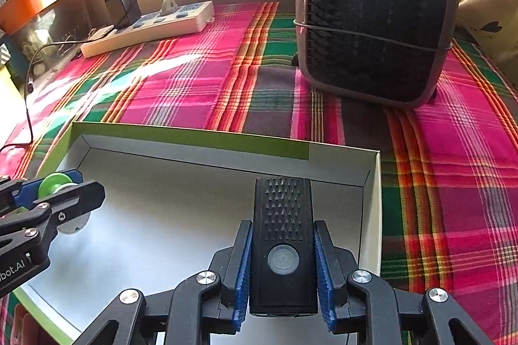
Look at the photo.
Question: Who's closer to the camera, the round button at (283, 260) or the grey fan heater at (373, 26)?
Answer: the round button

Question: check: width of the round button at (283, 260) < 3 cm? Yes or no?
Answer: yes

